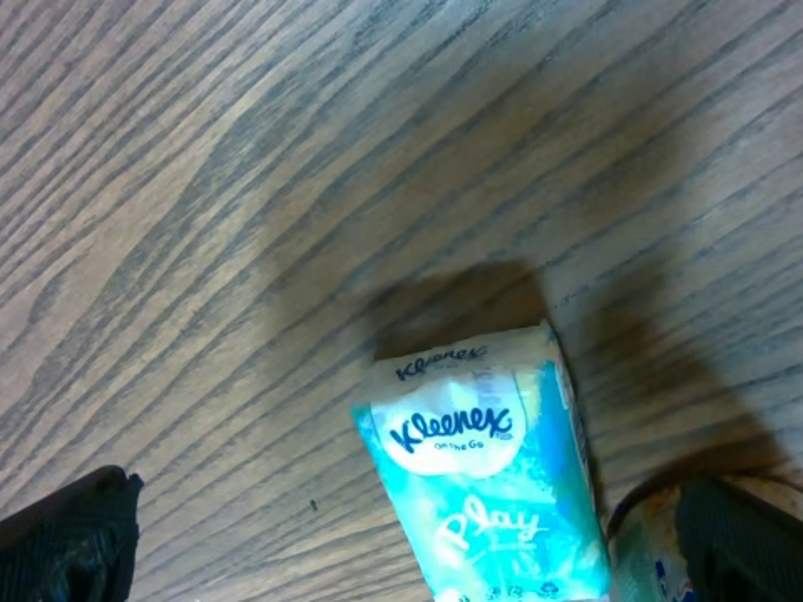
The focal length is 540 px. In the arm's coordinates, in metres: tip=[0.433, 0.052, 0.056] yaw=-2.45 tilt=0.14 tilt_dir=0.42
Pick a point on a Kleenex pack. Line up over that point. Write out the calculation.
Kleenex pack: at (464, 415)
Going straight down, the gripper lands at: (441, 386)
Error right in the picture: about 0.006 m
Error up in the picture: about -0.006 m
Picture right, in the arm's axes = (cos(yaw), sin(yaw)) = (cos(-2.45), sin(-2.45)) = (-0.770, -0.638)
Picture up, in the arm's axes = (-sin(yaw), cos(yaw)) = (0.638, -0.770)
Move = error right * picture right + error up * picture up = 0.006 * (-0.770, -0.638) + (-0.006) * (0.638, -0.770) = (-0.008, 0.001) m
Target = tip + move = (0.433, 0.052) + (-0.008, 0.001) = (0.425, 0.053) m
Distance to move = sqrt((-0.008)^2 + 0.001^2) = 0.008 m
Lined up before moving (within 0.02 m)? 0.008 < 0.02, so yes
